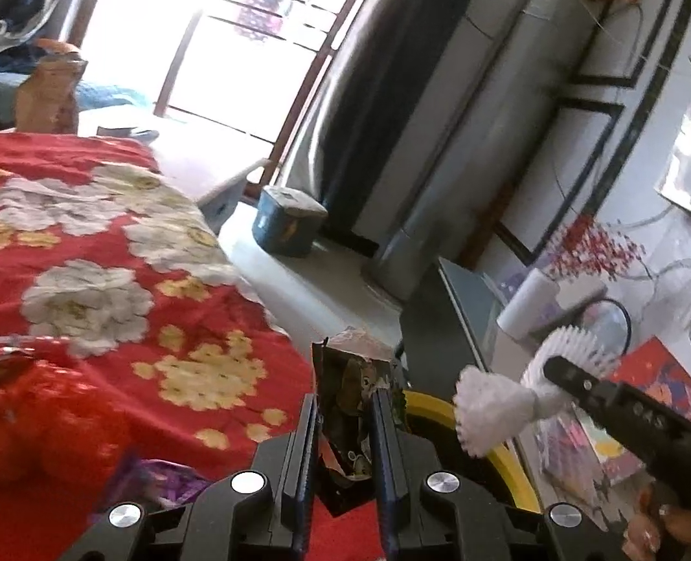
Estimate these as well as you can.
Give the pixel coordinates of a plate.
Can't see any plate

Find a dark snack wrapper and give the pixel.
(351, 394)

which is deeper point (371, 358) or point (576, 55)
Point (576, 55)

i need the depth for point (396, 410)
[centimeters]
10.9 cm

